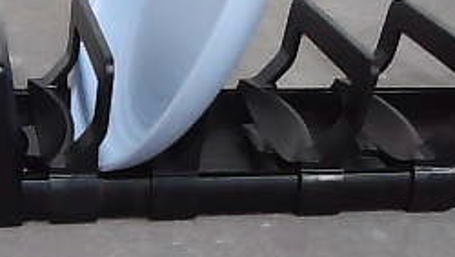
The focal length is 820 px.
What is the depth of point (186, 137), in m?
0.418
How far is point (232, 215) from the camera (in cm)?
40.5
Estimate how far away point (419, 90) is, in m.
0.510
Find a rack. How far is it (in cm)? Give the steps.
Location: (348, 144)
Endpoints: (327, 17), (331, 212)
Apparent span = √((331 − 327)² + (212 − 17)²) = 195 px
Real span ≈ 10.2 cm
Distance from the camera = focal length × real span / apparent span = 820 × 10.2 / 195 = 42.9 cm
